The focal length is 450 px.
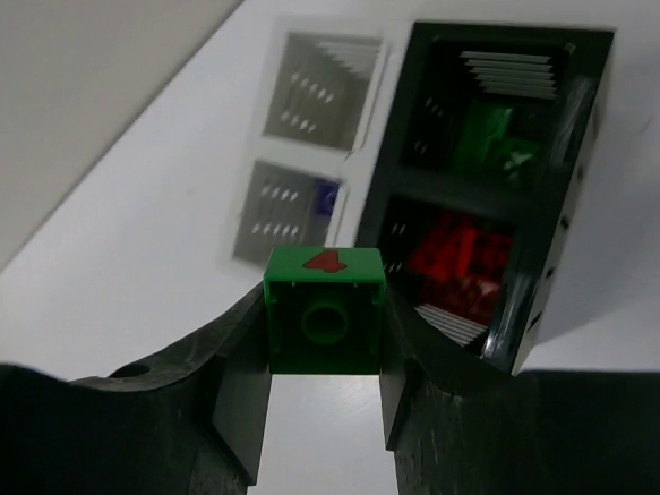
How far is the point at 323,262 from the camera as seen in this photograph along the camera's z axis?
0.130 metres

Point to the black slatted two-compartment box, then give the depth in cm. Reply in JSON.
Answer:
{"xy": [589, 102], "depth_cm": 20.9}

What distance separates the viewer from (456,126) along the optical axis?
31.9 centimetres

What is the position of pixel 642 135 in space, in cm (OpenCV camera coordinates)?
(22.2, -7.9, 30.3)

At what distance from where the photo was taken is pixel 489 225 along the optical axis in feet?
0.961

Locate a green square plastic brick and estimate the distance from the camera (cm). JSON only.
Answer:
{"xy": [324, 307], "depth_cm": 12.7}

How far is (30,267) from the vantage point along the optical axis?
716mm

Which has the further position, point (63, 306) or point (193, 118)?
point (63, 306)

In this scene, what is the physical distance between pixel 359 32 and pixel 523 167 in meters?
0.141

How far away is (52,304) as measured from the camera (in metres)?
0.679

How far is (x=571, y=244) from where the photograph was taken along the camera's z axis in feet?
1.067

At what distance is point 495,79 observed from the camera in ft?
0.932

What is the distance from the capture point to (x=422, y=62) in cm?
25.3

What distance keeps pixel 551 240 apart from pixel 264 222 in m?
0.205

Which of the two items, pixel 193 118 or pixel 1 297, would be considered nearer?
pixel 193 118

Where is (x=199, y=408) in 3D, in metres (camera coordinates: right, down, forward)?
(-0.021, 0.025, 0.071)

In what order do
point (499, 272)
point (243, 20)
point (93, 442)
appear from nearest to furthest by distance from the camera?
point (93, 442)
point (499, 272)
point (243, 20)

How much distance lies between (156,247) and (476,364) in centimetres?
54.1

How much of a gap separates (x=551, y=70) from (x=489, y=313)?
15.8cm
